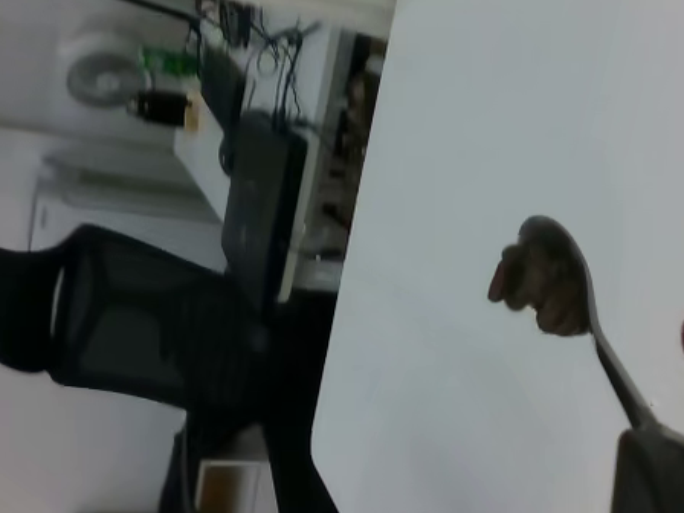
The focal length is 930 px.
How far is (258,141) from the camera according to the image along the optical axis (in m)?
1.448

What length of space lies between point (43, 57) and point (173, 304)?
1.079 metres

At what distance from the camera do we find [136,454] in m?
3.610

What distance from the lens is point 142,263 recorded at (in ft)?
7.337

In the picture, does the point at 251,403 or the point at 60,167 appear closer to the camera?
the point at 251,403

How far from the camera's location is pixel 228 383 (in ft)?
7.555

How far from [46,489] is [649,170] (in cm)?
344.8

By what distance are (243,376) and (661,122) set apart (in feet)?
6.326

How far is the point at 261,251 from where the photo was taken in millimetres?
1354

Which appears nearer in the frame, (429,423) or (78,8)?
(429,423)

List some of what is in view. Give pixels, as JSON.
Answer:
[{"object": "blue spoon", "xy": [587, 327]}]

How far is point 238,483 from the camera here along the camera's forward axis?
3.264 meters

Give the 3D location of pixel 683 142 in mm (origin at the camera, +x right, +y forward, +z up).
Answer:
(156, 425, 52)

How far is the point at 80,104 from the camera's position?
2966mm

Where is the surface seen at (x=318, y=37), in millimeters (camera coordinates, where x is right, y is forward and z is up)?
(-33, 1295, 307)

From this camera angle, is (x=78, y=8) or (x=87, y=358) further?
(x=78, y=8)

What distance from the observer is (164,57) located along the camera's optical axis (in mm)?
2356

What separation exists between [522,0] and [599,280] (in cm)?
20.5
